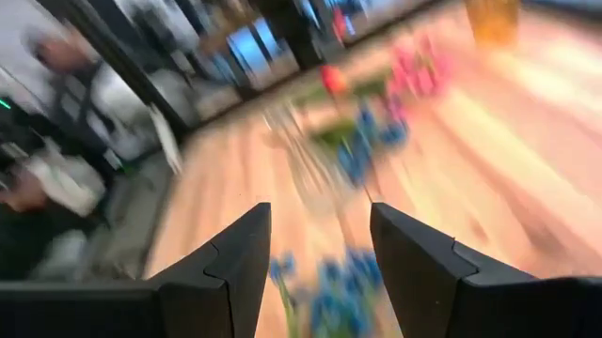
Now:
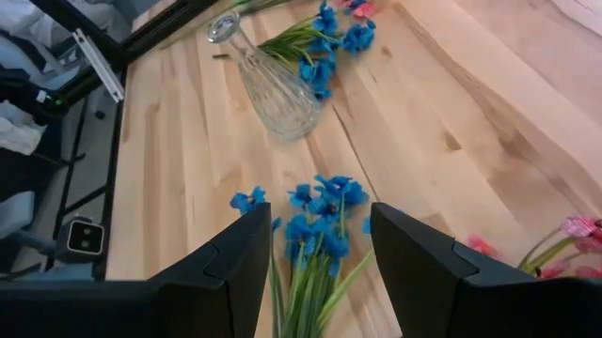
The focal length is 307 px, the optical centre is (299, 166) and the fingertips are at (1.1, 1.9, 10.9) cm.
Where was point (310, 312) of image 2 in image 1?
out of view
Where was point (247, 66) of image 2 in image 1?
[294, 148]
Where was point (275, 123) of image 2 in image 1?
[312, 198]
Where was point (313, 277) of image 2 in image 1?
out of view
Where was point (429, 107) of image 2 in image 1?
[459, 200]
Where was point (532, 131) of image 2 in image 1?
[561, 228]
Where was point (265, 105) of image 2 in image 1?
[305, 182]
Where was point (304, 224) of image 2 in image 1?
[329, 294]
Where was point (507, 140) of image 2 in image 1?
[537, 237]
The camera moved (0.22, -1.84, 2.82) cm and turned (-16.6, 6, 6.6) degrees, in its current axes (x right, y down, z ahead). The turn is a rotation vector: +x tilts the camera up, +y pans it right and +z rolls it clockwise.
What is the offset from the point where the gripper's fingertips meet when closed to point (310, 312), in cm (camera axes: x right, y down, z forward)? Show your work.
In image 1: out of view, so can't triangulate
Depth ~ 24.5 cm
Right of the camera ~ 0.9 cm
Down from the camera ~ 11.8 cm
Offset = (right, down, depth) - fingertips = (0.9, 11.8, 24.5) - (1.1, 1.9, 10.9) = (-0.2, 9.9, 13.6) cm
Between the fingers? no
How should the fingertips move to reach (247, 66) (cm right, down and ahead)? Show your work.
In image 1: (294, 148)
Lens distortion: small
Without the rotation = (294, 148) rotated by (16.6, -6, -6.6) degrees = (253, 57)
Shift in y = 57 - 66 = -9 px, too small to triangulate
Depth ~ 28.5 cm
Right of the camera = (x - centre x) * depth / focal length = (247 - 299) * 28.5 / 307 = -4.8 cm
Down from the camera = (y - centre y) * depth / focal length = (66 - 166) * 28.5 / 307 = -9.3 cm
Offset = (right, down, depth) - fingertips = (-4.8, -9.3, 28.5) - (1.1, 1.9, 10.9) = (-5.9, -11.2, 17.6) cm
Between the fingers? no
